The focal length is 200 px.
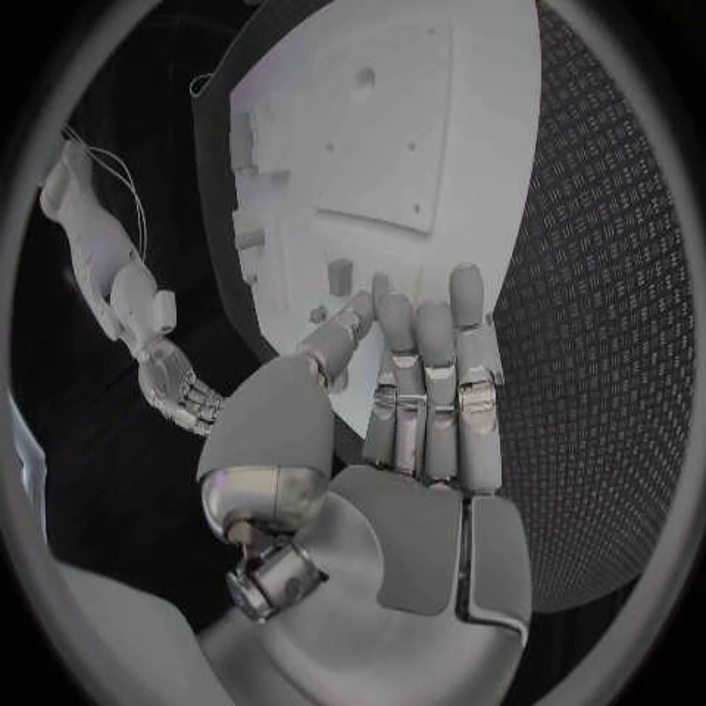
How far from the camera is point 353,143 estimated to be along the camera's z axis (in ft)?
0.367

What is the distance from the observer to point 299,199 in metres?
0.173

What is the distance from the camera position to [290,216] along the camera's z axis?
0.627 ft

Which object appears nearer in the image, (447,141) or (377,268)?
(447,141)

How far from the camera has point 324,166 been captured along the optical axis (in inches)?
5.29

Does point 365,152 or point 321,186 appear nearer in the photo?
point 365,152

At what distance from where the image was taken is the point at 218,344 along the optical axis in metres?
1.156

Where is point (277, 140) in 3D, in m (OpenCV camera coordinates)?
(-0.079, -0.169, 0.144)

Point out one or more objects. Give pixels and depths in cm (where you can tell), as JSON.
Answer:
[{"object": "palm", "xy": [418, 443]}, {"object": "board", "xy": [397, 133], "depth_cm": 9.3}]

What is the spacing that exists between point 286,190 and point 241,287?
11.16 inches

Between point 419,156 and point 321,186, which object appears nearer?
point 419,156

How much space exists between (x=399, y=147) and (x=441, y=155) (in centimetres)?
2.7

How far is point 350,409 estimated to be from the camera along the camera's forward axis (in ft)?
0.863

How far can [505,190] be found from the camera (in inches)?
3.06

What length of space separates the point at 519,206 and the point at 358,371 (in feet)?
0.608

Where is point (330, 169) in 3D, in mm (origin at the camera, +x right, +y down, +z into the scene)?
(-22, -118, 133)

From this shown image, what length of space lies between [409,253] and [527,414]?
0.134 metres

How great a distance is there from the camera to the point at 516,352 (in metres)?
0.110
